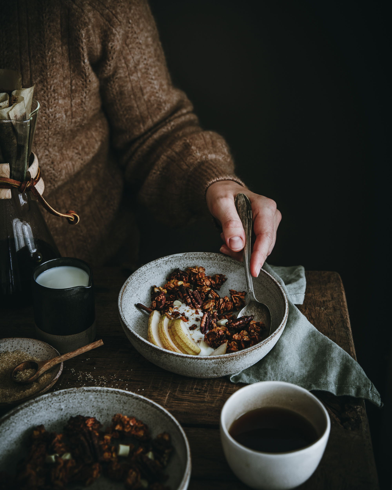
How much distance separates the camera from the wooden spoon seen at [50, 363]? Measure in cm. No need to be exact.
48
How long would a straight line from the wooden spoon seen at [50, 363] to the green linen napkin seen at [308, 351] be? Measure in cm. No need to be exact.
26
